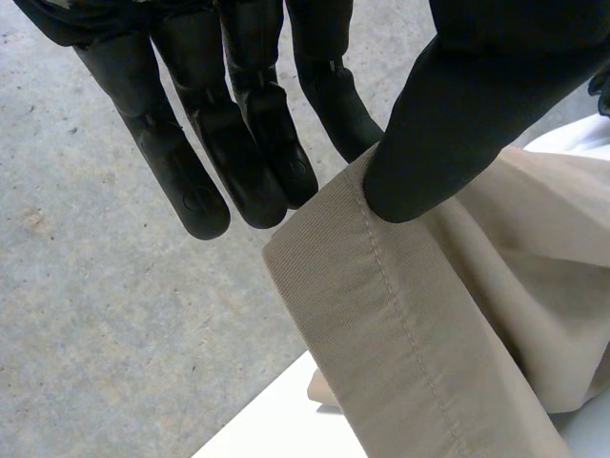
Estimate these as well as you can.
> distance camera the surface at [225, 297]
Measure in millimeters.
Approximately 595 mm
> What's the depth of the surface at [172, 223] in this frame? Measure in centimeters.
Approximately 58.0 cm
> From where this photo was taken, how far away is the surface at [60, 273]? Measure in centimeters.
Approximately 52.4 cm
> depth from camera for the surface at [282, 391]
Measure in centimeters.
Approximately 54.7 cm
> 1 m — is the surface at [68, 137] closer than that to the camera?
Yep
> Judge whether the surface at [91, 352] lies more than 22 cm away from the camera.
Yep
